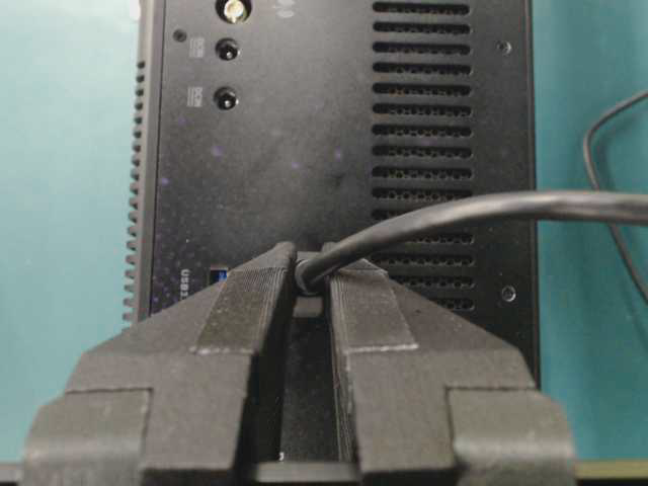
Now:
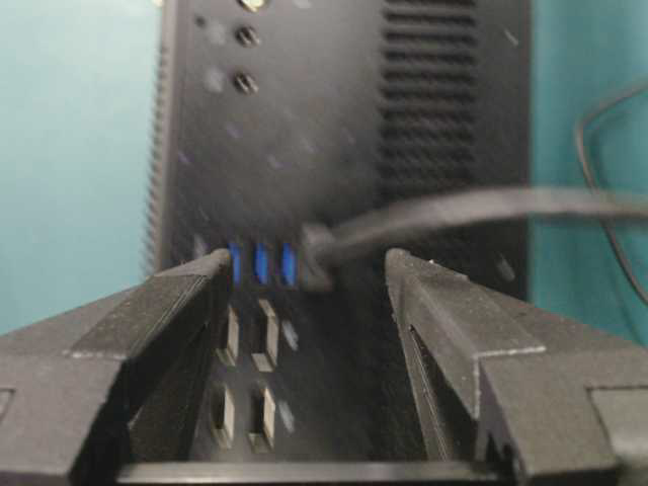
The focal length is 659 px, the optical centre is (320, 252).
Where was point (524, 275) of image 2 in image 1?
[528, 296]
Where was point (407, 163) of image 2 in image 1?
[400, 179]
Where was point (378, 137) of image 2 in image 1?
[369, 153]
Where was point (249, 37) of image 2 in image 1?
[230, 51]
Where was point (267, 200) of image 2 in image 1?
[252, 222]
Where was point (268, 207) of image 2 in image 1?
[254, 229]
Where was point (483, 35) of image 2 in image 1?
[478, 43]
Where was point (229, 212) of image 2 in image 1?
[212, 235]
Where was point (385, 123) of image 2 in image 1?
[375, 138]
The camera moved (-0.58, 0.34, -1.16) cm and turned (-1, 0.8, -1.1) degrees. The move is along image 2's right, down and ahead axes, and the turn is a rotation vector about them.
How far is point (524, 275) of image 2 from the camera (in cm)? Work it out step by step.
In image 1: (528, 296)
Lens distortion: small
With the camera's turn undone = (528, 296) rotated by (1, -0.8, 1.1) degrees = (517, 288)
Shift in y = 288 − 275 = 13 px
Pixels from centre = 288 − 252 = 36 px
Depth = (focal length × move down − pixels from centre × move ahead) / shift = (659 × 0.34 − 36 × (-1.16)) / 13 = (224.06 − (-41.76)) / 13 = 265.82 / 13 = 20.4 cm
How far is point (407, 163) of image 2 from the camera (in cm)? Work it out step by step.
In image 1: (400, 179)
Lens distortion: small
With the camera's turn undone = (400, 179) rotated by (1, -0.8, 1.1) degrees = (392, 169)
Shift in x = 392 − 407 = -15 px
Pixels from centre = 392 − 320 = 72 px
Depth = (focal length × move right − pixels from centre × move ahead) / shift = (659 × (-0.58) − 72 × (-1.16)) / (-15) = (-382.22 − (-83.52)) / (-15) = -298.7 / (-15) = 19.9 cm
